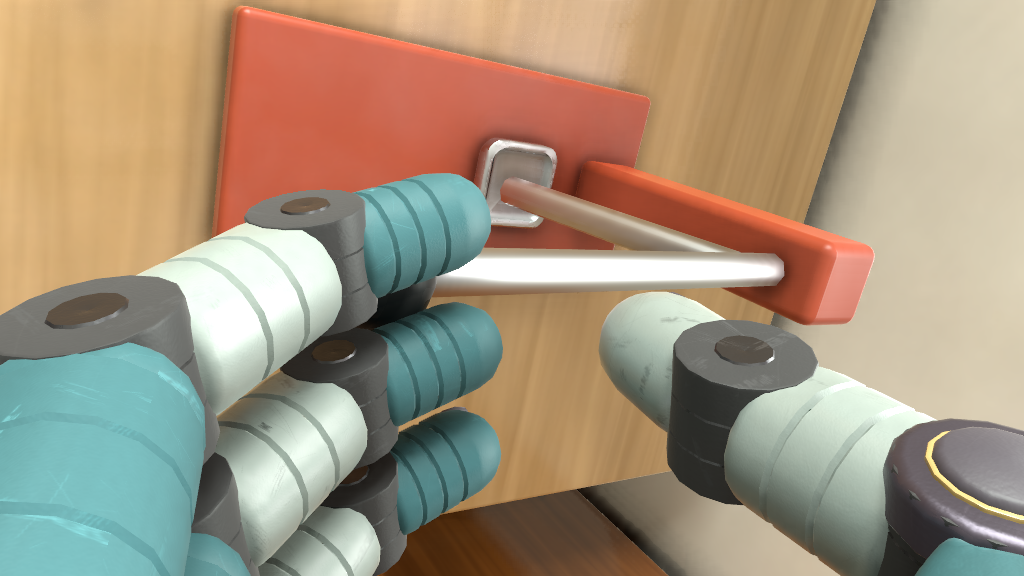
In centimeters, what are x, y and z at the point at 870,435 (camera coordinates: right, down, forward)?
(6.6, 2.7, 13.4)

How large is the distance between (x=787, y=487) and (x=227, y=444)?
0.109 metres

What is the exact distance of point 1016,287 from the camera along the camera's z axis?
524 millimetres

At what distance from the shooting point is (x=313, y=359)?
0.562ft

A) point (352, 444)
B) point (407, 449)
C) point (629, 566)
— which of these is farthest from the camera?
point (629, 566)

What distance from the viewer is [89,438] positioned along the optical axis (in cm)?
8.4

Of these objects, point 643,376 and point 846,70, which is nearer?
point 643,376

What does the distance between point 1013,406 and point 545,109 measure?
405 mm

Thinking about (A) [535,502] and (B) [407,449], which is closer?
(B) [407,449]

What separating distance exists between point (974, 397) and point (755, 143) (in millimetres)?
252

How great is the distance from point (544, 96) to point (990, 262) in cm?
36.7

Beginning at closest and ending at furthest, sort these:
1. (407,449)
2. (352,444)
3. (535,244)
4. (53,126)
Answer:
(352,444) < (407,449) < (53,126) < (535,244)

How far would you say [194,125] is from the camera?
1.135 feet

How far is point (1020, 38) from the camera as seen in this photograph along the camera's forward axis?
0.524 meters

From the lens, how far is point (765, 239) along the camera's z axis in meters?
0.342

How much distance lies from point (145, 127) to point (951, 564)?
13.66 inches

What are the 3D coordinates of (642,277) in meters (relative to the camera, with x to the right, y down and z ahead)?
(0.048, -0.004, 0.266)

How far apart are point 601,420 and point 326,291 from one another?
0.460m

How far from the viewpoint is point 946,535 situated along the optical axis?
0.371ft

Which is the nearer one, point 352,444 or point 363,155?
point 352,444

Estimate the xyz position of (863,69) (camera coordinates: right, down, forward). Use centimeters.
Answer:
(30.1, -18.7, 62.1)

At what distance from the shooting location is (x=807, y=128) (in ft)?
1.940

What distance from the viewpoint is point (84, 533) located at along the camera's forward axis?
7.3cm
